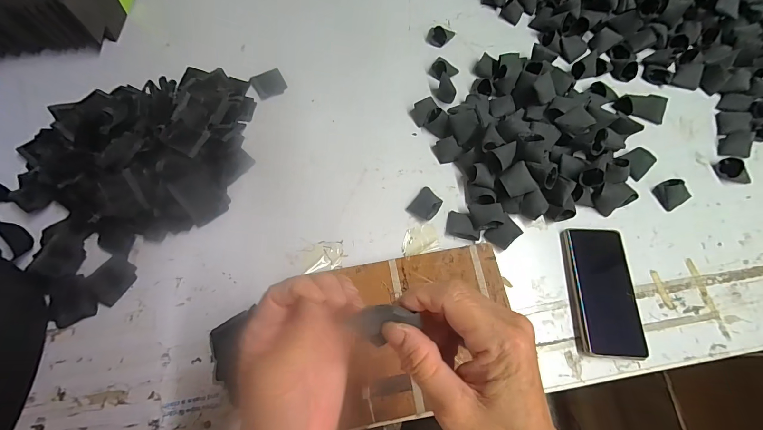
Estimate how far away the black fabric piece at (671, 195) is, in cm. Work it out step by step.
Edges: (657, 200), (684, 182)
Actual span ≈ 4.7 cm
Apparent span = sqrt((684 - 657)^2 + (200 - 182)^2) = 32 px
Focal length ≈ 330 px
Distance = focal length * actual span / apparent span = 330 * 4.7 / 32 = 48.5 cm
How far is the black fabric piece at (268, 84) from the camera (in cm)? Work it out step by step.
Edges: (253, 89), (283, 77)
Actual span ≈ 5.3 cm
Apparent span = sqrt((283 - 253)^2 + (89 - 77)^2) = 32 px
Distance = focal length * actual span / apparent span = 330 * 5.3 / 32 = 54.7 cm
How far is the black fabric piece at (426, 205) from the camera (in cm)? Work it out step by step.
Edges: (433, 192), (414, 217)
Actual span ≈ 4.4 cm
Apparent span = sqrt((433 - 414)^2 + (217 - 192)^2) = 31 px
Distance = focal length * actual span / apparent span = 330 * 4.4 / 31 = 46.8 cm
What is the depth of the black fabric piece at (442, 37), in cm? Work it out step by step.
Edges: (428, 31), (449, 41)
Actual span ≈ 4.1 cm
Apparent span = sqrt((449 - 428)^2 + (41 - 31)^2) = 23 px
Distance = focal length * actual span / apparent span = 330 * 4.1 / 23 = 58.8 cm
